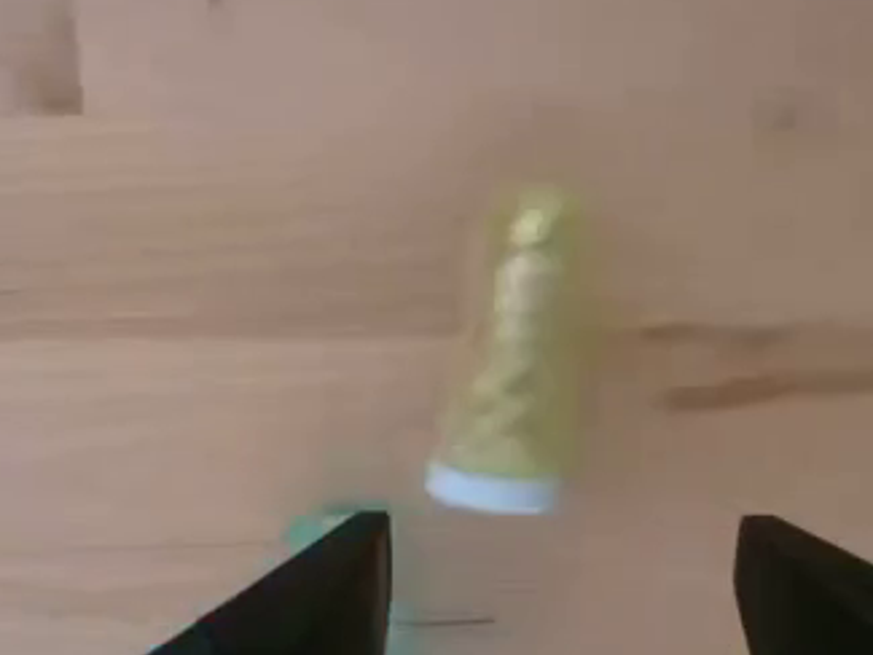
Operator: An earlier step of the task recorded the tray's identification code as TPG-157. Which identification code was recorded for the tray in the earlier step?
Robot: The identification code recorded for the tray was TPG-157.
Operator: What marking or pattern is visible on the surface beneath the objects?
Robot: The surface displays a wood grain with darker streaks.
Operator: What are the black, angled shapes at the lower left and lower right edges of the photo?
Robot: The gripper's fingers
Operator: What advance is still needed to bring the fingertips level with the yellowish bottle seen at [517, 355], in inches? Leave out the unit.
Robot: 3.3
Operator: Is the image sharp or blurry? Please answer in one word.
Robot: Blurry
